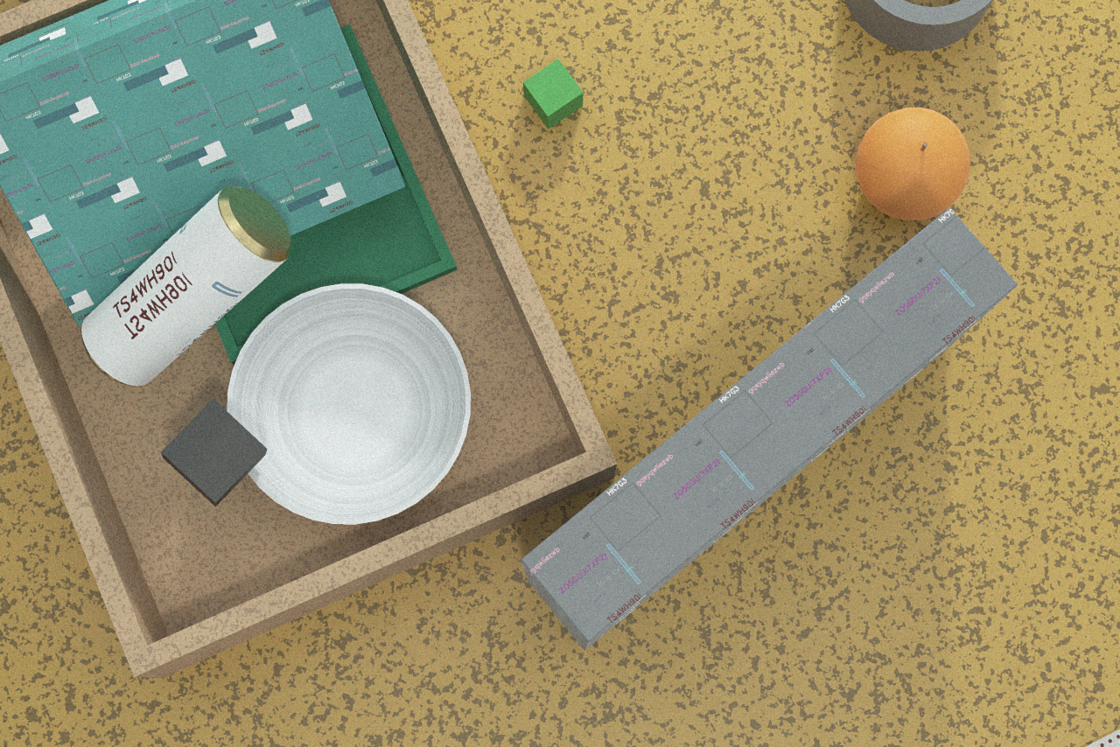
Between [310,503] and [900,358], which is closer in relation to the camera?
[900,358]

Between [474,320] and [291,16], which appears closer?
[291,16]

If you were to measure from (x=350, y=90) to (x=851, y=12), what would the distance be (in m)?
0.334

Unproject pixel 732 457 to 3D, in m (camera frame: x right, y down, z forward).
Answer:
(0.089, 0.043, 0.958)

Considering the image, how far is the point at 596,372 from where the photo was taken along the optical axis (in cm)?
115.7

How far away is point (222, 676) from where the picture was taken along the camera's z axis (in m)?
1.126

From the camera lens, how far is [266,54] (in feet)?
3.486

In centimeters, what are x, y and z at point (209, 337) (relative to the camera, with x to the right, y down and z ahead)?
(-21.9, -2.3, 115.8)

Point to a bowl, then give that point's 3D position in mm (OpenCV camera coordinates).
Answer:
(351,402), at (-129, 18, 1147)

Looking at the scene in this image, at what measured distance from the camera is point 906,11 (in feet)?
3.758

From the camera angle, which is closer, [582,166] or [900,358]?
[900,358]

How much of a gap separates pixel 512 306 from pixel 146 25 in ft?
0.923

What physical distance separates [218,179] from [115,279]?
87 millimetres

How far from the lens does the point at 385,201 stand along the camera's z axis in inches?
46.05

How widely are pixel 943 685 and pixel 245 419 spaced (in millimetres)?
452

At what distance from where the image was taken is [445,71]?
1.190 m

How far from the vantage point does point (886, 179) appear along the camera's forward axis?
112.1 cm

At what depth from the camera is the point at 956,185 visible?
3.690ft

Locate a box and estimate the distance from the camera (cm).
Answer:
(766, 429), 96.0 cm
